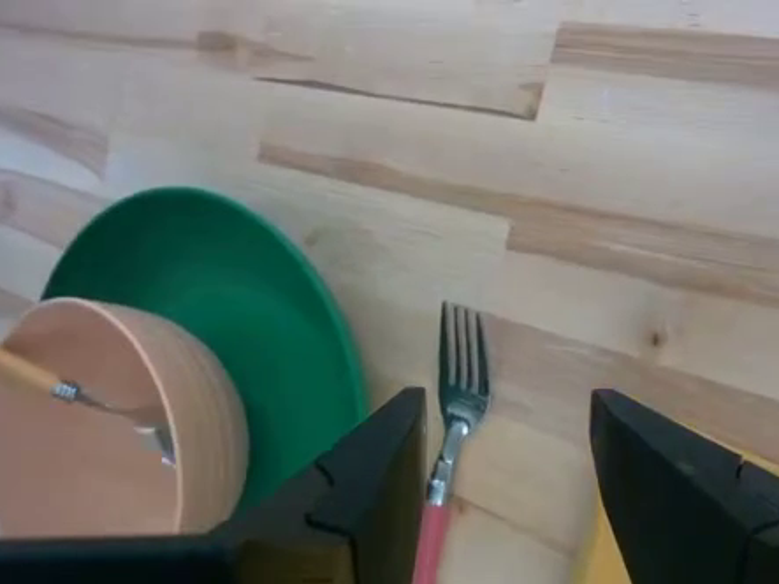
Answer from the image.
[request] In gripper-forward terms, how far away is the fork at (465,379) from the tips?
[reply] 145 millimeters.
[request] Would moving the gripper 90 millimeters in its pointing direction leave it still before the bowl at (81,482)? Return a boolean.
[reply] True
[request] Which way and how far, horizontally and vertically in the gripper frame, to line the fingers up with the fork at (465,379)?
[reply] Left 13 millimeters, down 65 millimeters.
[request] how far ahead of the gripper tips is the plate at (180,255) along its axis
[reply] 223 millimeters.
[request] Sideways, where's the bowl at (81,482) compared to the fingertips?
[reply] Left 235 millimeters.
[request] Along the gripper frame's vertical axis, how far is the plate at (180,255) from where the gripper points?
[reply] Down 26 millimeters.
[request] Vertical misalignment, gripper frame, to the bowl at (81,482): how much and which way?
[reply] Down 150 millimeters.
